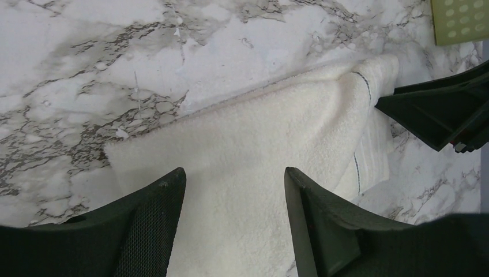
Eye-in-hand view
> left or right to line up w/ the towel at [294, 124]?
Right.
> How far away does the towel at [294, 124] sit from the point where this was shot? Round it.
9 inches.
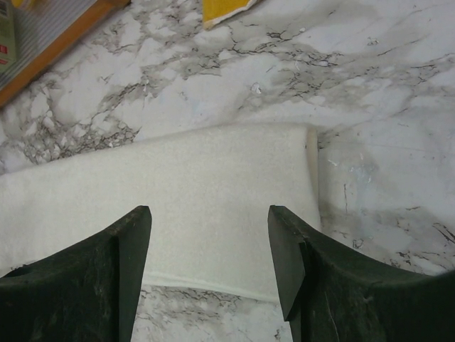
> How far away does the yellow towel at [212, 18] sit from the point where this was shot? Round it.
12 inches.
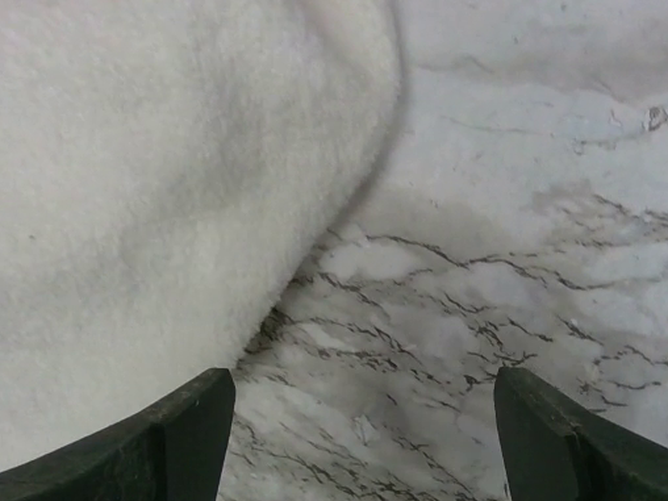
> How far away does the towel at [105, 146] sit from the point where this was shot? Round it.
7 inches.
